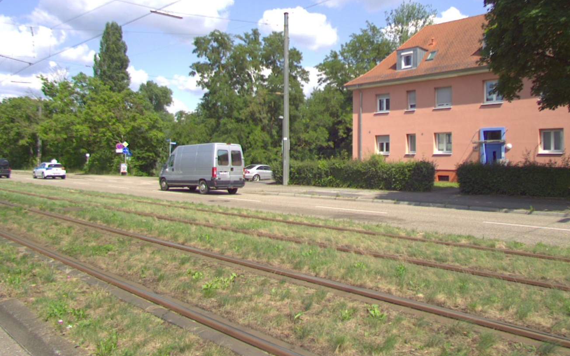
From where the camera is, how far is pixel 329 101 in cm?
5412

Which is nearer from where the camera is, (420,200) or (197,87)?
(420,200)

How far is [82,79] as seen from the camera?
181ft

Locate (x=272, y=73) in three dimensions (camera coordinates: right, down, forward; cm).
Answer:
(-139, -1217, 5203)

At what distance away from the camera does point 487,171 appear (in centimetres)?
1856

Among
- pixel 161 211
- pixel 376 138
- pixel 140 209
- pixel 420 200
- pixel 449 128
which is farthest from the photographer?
pixel 376 138

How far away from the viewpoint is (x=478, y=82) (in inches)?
987

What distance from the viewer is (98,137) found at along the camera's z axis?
49367 millimetres

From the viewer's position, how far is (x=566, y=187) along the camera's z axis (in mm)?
16551

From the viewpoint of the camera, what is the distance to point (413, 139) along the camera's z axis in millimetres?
28741

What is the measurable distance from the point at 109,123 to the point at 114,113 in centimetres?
602

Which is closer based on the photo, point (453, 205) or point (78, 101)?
point (453, 205)

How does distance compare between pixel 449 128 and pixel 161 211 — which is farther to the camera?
pixel 449 128

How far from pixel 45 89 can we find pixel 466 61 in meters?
58.0

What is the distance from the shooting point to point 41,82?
6123 cm

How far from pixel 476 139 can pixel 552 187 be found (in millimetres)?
8840

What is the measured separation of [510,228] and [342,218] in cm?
404

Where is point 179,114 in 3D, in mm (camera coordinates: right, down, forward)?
(-11900, -7045, 50417)

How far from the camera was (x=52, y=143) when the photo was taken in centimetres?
6139

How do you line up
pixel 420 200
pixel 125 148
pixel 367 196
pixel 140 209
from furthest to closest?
pixel 125 148, pixel 367 196, pixel 420 200, pixel 140 209

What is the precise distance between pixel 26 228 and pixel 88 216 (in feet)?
6.61

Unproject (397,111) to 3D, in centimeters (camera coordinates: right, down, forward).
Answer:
(766, -442, 2910)

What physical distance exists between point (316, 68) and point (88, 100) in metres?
29.2
